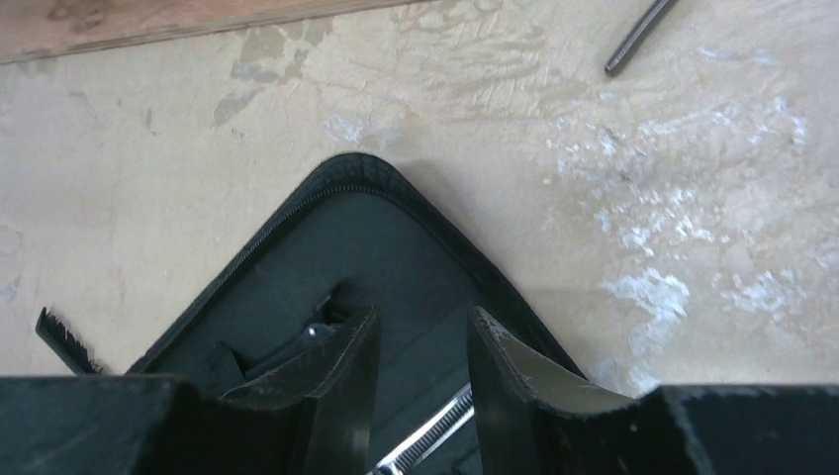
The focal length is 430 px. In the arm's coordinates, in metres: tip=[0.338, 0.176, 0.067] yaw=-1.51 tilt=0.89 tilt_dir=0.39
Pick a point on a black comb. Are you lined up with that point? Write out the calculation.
Black comb: at (50, 329)
Spot straight below the gripper: (462, 302)
Error right in the image ≈ -0.306 m
Error up in the image ≈ -0.032 m
Image right, in the arm's axes = (cos(yaw), sin(yaw)) = (cos(-1.51), sin(-1.51)) = (0.061, -0.998)
Image up, in the arm's axes = (-sin(yaw), cos(yaw)) = (0.998, 0.061)
Move = error right · image right + error up · image up = -0.306 · (0.061, -0.998) + (-0.032) · (0.998, 0.061) = (-0.051, 0.303) m
Goal = tip + move = (0.338, 0.176) + (-0.051, 0.303) = (0.287, 0.479) m
Distance to move = √((-0.051)² + 0.303²) = 0.307 m
Lined up (within 0.02 m)? 0.307 ≥ 0.02, so no
